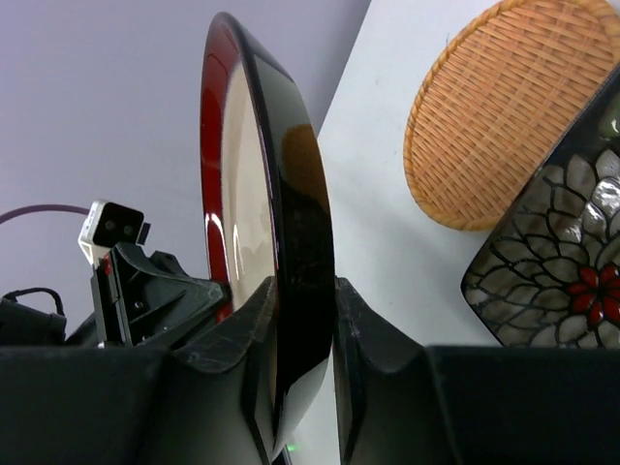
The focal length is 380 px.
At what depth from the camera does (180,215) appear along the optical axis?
610 millimetres

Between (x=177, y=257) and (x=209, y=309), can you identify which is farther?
(x=177, y=257)

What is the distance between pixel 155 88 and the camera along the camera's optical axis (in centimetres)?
50.8

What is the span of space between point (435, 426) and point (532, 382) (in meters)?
0.01

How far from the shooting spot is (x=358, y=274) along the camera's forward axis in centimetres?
42.1

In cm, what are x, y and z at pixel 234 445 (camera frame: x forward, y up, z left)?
(6.8, -3.8, 1.3)

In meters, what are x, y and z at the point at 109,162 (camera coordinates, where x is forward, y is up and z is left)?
(0.536, 0.097, 0.278)

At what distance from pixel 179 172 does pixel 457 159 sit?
41.2cm

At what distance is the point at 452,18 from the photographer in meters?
0.36

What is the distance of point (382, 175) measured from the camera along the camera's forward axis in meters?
0.42

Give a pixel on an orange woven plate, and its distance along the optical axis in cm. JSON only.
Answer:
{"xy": [494, 126], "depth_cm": 28.9}

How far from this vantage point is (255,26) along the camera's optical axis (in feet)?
1.67

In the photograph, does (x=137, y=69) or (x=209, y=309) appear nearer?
(x=209, y=309)

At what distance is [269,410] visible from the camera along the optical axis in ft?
0.36

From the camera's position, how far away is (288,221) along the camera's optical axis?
0.11 meters

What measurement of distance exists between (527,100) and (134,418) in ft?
1.01

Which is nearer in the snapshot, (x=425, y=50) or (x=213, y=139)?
(x=213, y=139)

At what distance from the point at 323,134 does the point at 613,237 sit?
0.42 meters
